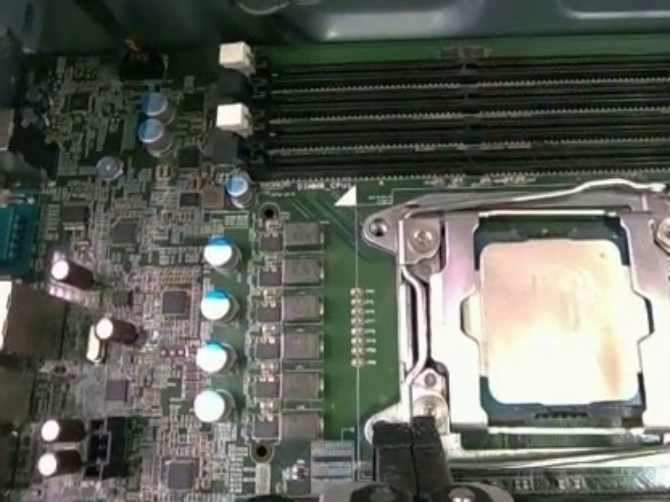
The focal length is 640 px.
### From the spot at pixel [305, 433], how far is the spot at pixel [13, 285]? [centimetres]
8.1 centimetres.

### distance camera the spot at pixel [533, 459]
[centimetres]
16.6 centimetres.

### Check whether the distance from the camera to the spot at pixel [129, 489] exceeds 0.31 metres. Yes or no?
No.

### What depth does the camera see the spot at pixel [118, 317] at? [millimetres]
186 millimetres.

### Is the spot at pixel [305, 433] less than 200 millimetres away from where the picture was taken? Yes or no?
Yes.

